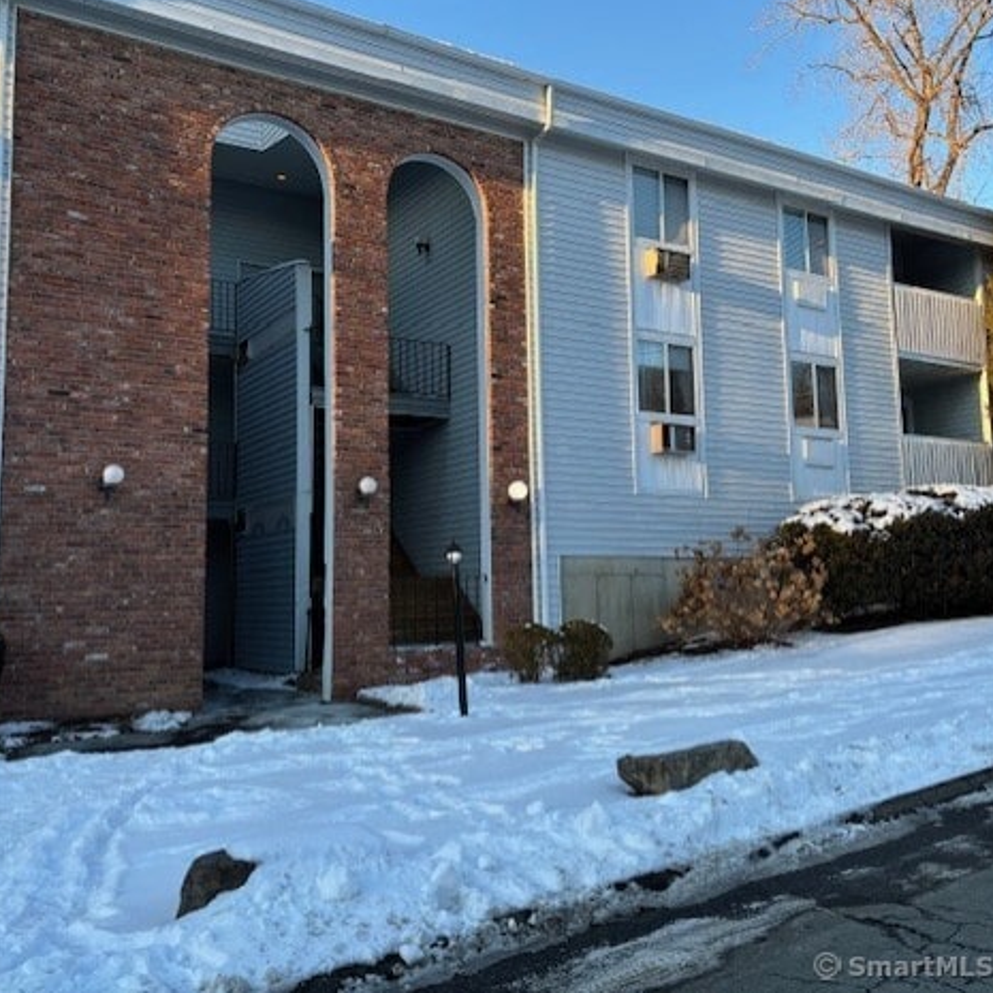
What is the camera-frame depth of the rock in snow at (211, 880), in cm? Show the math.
Edge pixels: (177, 906), (257, 862)
True span across the line of sight ≈ 38.4 cm
Span in the image = sqrt((257 - 177)^2 + (906 - 862)^2) = 91 px
Focal length ≈ 1120 px
Distance from the camera = focal length * true span / span in the image = 1120 * 38.4 / 91 = 472.6 cm
